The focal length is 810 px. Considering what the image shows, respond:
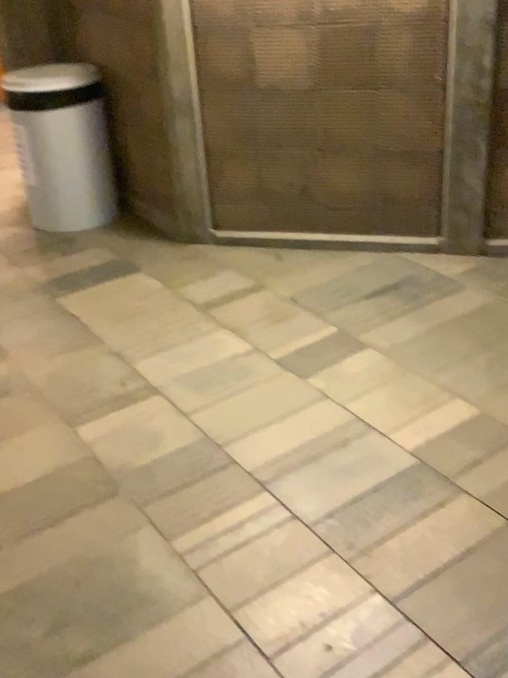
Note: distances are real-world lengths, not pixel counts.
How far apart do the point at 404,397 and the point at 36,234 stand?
85.7 inches

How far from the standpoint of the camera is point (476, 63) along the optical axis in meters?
3.01

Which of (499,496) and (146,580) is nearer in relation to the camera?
(146,580)

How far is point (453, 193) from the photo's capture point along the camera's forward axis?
3.30 m

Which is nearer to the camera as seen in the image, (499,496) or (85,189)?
(499,496)

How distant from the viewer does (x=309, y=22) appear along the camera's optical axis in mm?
3103

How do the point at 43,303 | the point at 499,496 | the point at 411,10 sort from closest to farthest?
the point at 499,496
the point at 411,10
the point at 43,303

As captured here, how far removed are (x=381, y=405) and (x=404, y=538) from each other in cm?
56

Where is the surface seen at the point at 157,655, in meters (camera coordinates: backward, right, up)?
(-1.76, -0.20, -0.67)

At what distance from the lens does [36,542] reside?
208 cm

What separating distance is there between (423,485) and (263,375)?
72 centimetres

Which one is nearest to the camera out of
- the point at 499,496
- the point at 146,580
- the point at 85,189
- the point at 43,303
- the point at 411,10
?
the point at 146,580

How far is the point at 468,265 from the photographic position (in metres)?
3.28

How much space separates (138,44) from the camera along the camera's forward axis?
3.46 meters

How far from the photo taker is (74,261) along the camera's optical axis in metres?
3.61

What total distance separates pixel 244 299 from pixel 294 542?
4.34 feet

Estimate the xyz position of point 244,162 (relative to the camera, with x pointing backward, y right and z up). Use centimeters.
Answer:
(-349, -4, 77)

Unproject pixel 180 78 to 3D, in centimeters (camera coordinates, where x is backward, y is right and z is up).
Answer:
(-333, -31, 108)

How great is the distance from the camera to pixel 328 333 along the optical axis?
2.89 m

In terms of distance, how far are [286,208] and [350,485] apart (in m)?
1.67

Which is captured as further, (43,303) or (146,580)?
(43,303)

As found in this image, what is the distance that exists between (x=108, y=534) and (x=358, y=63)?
2049 millimetres

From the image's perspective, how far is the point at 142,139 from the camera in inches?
146
